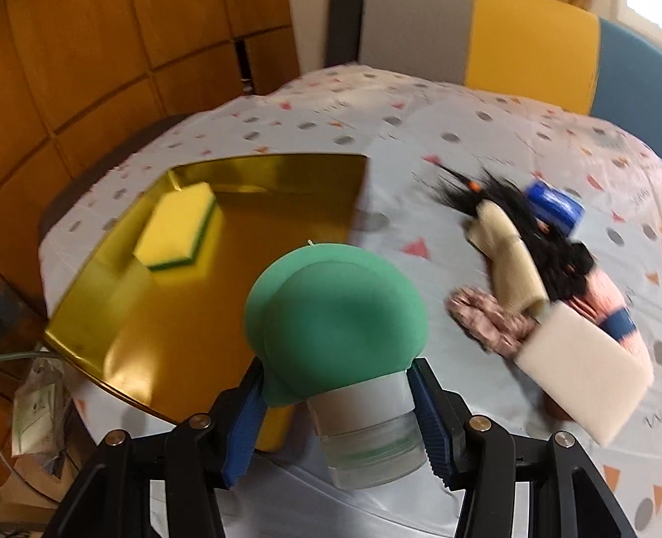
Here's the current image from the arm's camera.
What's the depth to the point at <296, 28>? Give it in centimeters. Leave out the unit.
112.1

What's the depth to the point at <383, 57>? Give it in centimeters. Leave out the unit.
79.9

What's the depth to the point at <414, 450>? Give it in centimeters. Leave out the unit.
8.5

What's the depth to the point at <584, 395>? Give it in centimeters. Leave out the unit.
12.5

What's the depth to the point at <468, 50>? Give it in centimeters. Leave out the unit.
63.1

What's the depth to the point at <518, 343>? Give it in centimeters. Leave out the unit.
18.5

